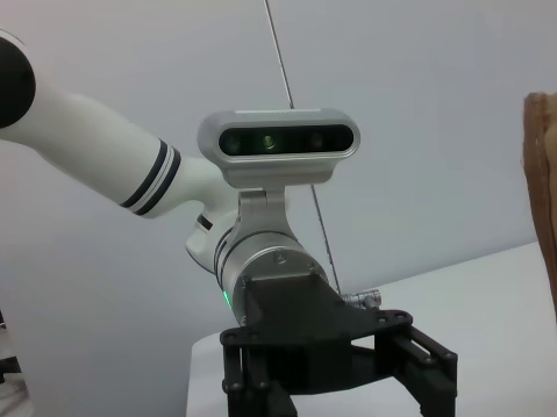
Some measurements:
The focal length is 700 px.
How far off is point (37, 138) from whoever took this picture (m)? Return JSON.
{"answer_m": 0.513}
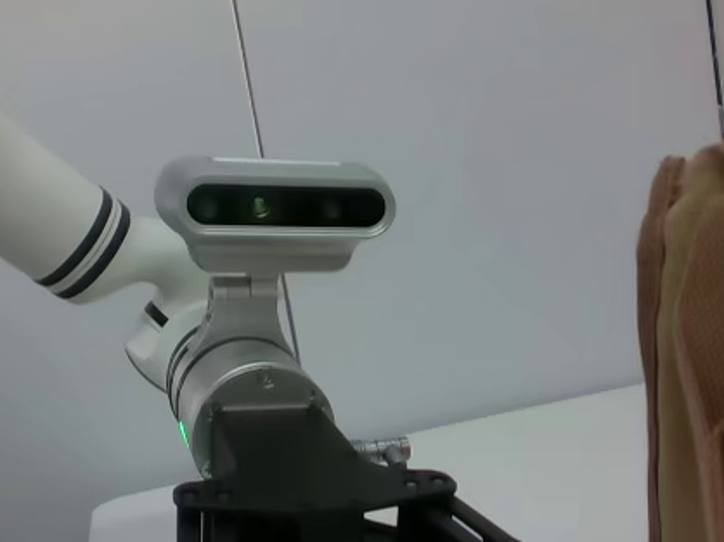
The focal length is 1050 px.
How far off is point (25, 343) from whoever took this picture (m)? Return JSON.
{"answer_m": 0.832}
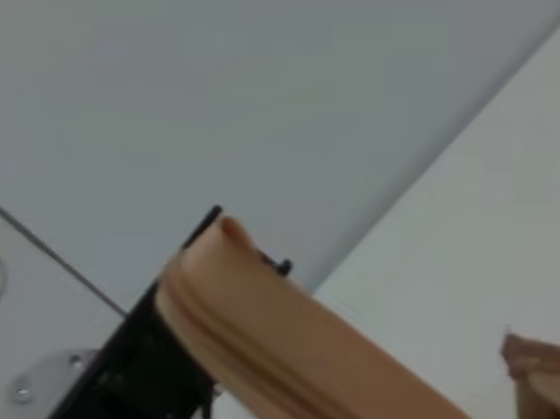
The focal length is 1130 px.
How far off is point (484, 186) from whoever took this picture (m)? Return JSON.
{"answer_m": 0.734}
